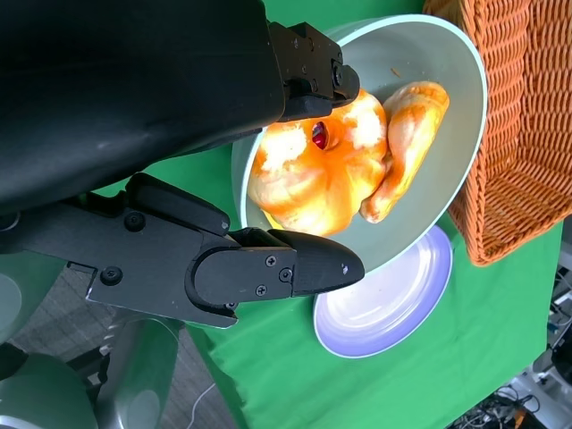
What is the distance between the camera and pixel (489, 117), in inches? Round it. 15 in.
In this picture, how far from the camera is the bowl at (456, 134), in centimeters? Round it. 27 cm.
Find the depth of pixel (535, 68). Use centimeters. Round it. 37 cm.
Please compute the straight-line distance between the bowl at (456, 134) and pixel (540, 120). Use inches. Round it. 8 in.
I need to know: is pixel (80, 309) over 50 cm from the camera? Yes.
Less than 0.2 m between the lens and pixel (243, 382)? No.
